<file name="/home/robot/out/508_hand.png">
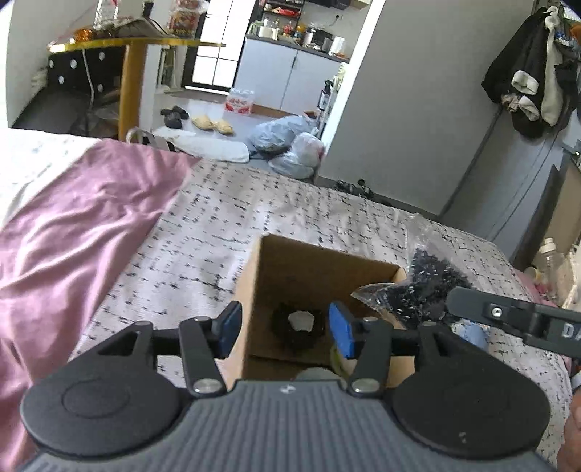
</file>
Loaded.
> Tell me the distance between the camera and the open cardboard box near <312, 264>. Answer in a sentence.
The camera is 10.5 inches from the open cardboard box near <312, 264>.
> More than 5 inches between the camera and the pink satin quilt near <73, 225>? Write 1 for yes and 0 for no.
1
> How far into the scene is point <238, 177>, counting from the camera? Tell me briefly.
Around 19.8 inches.
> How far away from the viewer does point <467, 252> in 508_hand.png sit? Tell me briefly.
About 21.4 inches.
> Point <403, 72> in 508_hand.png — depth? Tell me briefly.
Approximately 43.3 inches.
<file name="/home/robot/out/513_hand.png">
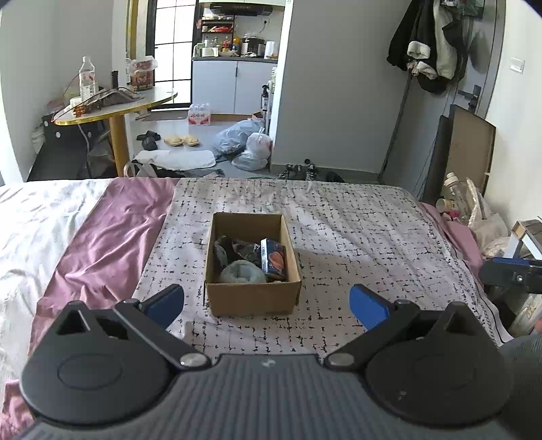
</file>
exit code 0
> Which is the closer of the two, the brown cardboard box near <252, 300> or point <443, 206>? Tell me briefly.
The brown cardboard box near <252, 300>, it seems.
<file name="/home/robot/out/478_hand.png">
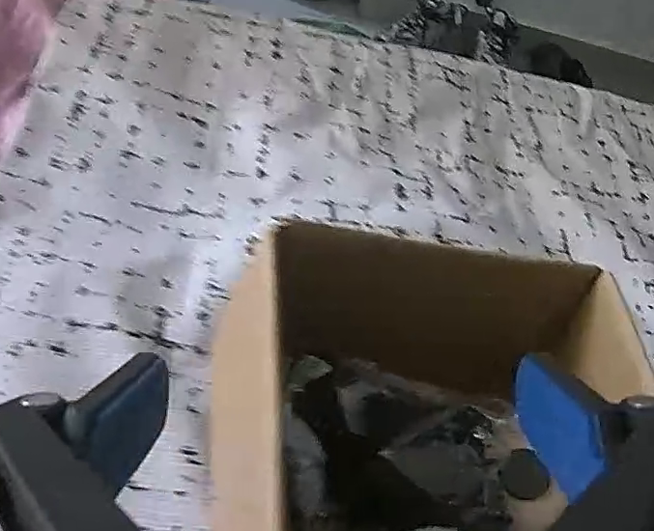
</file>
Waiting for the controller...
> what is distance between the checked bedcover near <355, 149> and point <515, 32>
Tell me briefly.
~43.5 inches
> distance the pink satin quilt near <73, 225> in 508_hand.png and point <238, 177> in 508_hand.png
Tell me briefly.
Straight line: 12.3 inches.
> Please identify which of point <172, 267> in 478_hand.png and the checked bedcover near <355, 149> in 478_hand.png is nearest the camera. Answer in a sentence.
It's point <172, 267> in 478_hand.png.
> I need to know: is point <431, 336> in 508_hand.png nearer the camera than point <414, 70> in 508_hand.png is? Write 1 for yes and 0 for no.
1
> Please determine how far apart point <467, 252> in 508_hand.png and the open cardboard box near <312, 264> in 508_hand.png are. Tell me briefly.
Best guess: 19.3 inches.
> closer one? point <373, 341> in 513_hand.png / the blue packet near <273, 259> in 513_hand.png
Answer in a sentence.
That's point <373, 341> in 513_hand.png.
